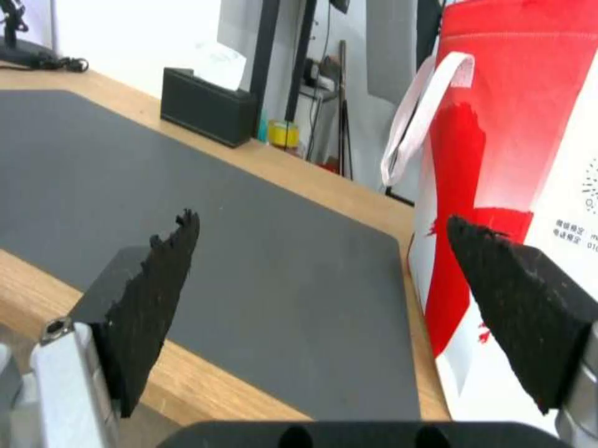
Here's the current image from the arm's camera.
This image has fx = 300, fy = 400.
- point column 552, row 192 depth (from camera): 24.0 cm
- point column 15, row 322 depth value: 26.8 cm
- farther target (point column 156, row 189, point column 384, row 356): point column 156, row 189
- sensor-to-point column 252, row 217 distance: 50.2 cm
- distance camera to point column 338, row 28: 282.0 cm
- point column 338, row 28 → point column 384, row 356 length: 289.4 cm
